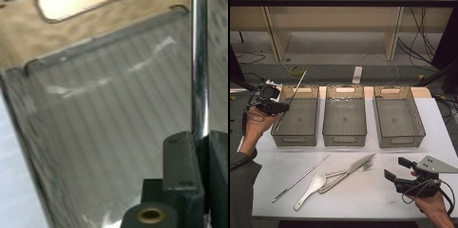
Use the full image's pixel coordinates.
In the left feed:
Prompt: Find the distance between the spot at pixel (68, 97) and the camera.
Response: 281 mm.

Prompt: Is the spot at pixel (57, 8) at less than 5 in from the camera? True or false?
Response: False.

